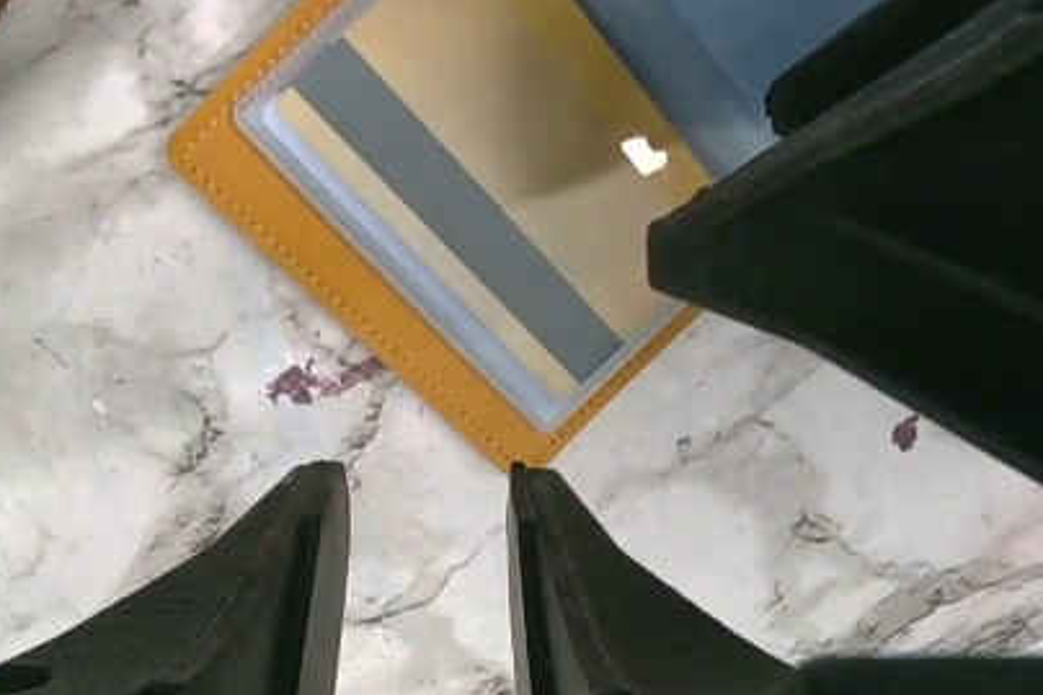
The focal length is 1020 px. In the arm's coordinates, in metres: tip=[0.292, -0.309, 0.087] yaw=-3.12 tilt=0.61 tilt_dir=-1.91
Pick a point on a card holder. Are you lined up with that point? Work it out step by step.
Card holder: pixel (548, 45)
Where the gripper would land if lowered vertically: (362, 355)
Offset right in the picture: about 0.035 m
Offset up in the picture: about 0.062 m
Picture right, in the arm's axes = (cos(yaw), sin(yaw)) = (cos(-3.12), sin(-3.12)) = (-1.000, -0.022)
Picture up, in the arm's axes = (-sin(yaw), cos(yaw)) = (0.022, -1.000)
Move = offset right * picture right + offset up * picture up = 0.035 * (-1.000, -0.022) + 0.062 * (0.022, -1.000) = (-0.034, -0.063) m
Target = tip + move = (0.292, -0.309) + (-0.034, -0.063) = (0.258, -0.372) m
Length of the move = sqrt((-0.034)^2 + (-0.063)^2) = 0.072 m
Lined up (within 0.02 m)? 0.072 >= 0.02, so no
